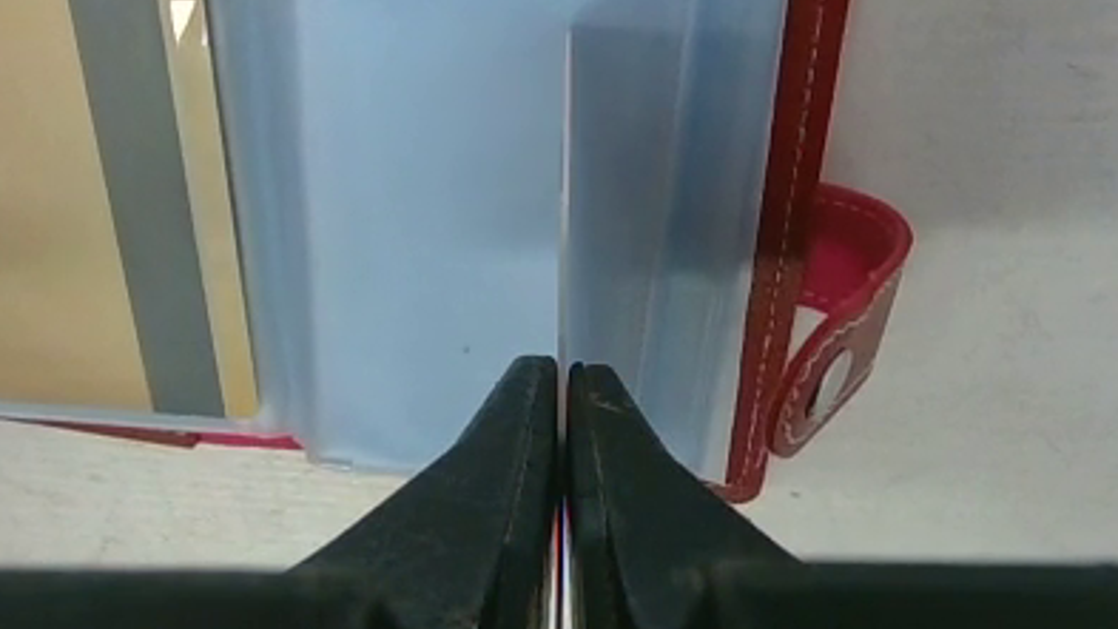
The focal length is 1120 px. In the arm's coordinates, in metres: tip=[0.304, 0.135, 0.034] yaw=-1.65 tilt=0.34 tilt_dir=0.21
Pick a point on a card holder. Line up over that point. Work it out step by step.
Card holder: pixel (237, 152)
Spot straight below the gripper: (579, 275)
Offset right in the picture: about -0.051 m
Offset up in the picture: about 0.018 m
Picture right, in the arm's axes = (cos(yaw), sin(yaw)) = (cos(-1.65), sin(-1.65)) = (-0.079, -0.997)
Picture up, in the arm's axes = (-sin(yaw), cos(yaw)) = (0.997, -0.079)
Move = offset right * picture right + offset up * picture up = -0.051 * (-0.079, -0.997) + 0.018 * (0.997, -0.079) = (0.022, 0.049) m
Goal = tip + move = (0.304, 0.135) + (0.022, 0.049) = (0.326, 0.184) m
Length of the move = sqrt(0.022^2 + 0.049^2) = 0.054 m
Lined up before the move (within 0.02 m)? 0.054 >= 0.02, so no
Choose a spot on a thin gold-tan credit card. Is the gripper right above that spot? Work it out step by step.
Thin gold-tan credit card: pixel (29, 66)
Spot straight below the gripper: (579, 275)
Offset right in the picture: about -0.081 m
Offset up in the picture: about 0.031 m
Picture right, in the arm's axes = (cos(yaw), sin(yaw)) = (cos(-1.65), sin(-1.65)) = (-0.079, -0.997)
Picture up, in the arm's axes = (-sin(yaw), cos(yaw)) = (0.997, -0.079)
Move = offset right * picture right + offset up * picture up = -0.081 * (-0.079, -0.997) + 0.031 * (0.997, -0.079) = (0.037, 0.078) m
Goal = tip + move = (0.304, 0.135) + (0.037, 0.078) = (0.341, 0.213) m
Length of the move = sqrt(0.037^2 + 0.078^2) = 0.086 m
Lined up (within 0.02 m)? 0.086 >= 0.02, so no
